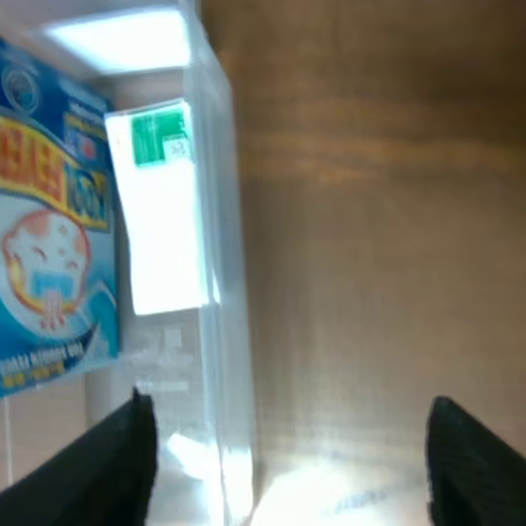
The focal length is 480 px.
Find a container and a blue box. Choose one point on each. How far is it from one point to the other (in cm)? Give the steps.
Container: pixel (130, 46), depth: about 28.1 cm
Blue box: pixel (27, 195), depth: about 24.0 cm
Difference across the image: about 10.2 cm
Depth difference = 28.1 - 24.0 = 4.1 cm
Distance = sqrt(difference across the image^2 + depth difference^2) = sqrt(10.2^2 + 4.1^2) = 11.0 cm
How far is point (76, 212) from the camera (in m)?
0.274
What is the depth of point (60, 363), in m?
0.252
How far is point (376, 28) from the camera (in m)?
0.293
